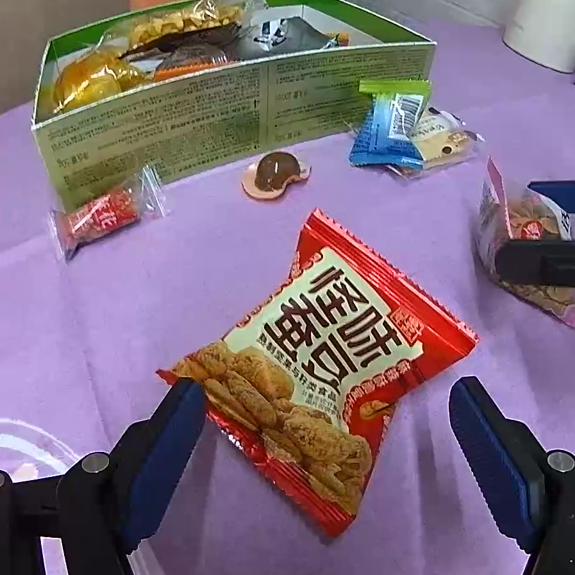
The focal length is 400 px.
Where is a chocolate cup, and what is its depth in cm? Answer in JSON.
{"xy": [275, 174], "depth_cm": 22.3}
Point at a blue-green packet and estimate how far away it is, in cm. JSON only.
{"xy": [390, 123], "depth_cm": 23.1}
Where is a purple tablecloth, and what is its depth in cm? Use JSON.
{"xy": [6, 328], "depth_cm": 15.5}
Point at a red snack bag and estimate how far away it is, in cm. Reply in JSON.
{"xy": [345, 341], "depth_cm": 13.2}
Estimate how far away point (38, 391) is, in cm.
13.9
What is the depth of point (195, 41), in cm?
20.8
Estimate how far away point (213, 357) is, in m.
0.127
